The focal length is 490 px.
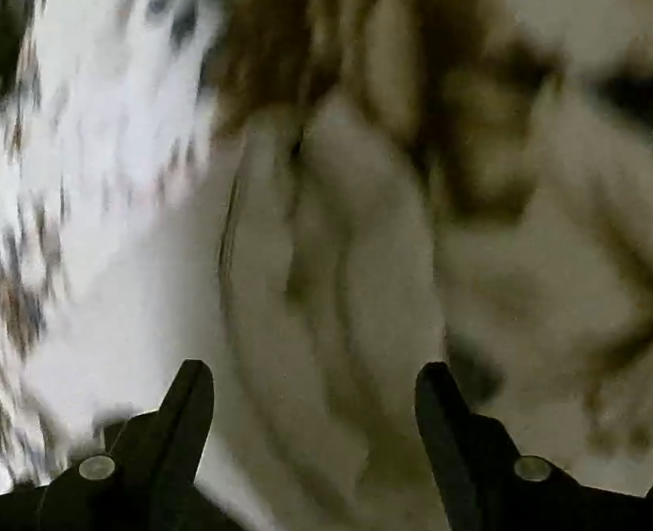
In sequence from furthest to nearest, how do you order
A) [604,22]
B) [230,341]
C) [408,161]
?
[230,341]
[408,161]
[604,22]

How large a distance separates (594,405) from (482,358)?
0.045 m

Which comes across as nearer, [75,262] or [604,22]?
[604,22]

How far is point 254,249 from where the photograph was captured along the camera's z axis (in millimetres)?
223

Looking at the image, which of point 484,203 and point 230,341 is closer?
point 484,203

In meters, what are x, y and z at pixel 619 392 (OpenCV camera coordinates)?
(0.098, 0.043, 0.141)

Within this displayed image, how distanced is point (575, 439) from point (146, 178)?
0.813 feet

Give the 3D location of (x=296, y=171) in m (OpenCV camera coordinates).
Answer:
(-0.012, -0.039, 0.203)

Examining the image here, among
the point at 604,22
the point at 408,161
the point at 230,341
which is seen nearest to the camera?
the point at 604,22

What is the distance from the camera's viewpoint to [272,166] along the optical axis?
21.1 cm

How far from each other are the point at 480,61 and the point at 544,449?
0.458ft

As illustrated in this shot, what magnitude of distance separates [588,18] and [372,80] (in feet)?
0.276

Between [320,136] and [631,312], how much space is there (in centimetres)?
13.4

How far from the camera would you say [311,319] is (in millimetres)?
209

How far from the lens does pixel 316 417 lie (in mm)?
215

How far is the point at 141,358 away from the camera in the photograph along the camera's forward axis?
0.955 ft

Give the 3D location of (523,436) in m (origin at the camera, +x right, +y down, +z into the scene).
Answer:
(0.072, 0.063, 0.163)

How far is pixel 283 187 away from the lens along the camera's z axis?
0.684ft

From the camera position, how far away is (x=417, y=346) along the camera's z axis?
0.183 metres

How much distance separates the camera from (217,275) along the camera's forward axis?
0.788ft

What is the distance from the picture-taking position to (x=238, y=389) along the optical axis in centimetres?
24.1

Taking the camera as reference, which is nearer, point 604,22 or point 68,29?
point 604,22

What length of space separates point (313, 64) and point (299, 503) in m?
0.207
